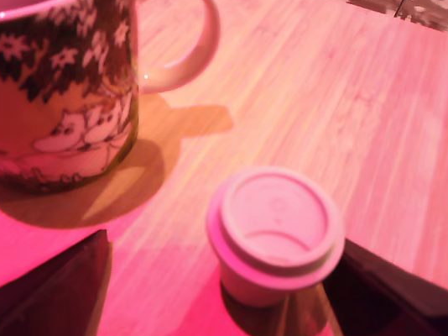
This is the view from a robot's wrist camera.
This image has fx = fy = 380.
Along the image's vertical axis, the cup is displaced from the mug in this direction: down.
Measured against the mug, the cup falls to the right in the image.
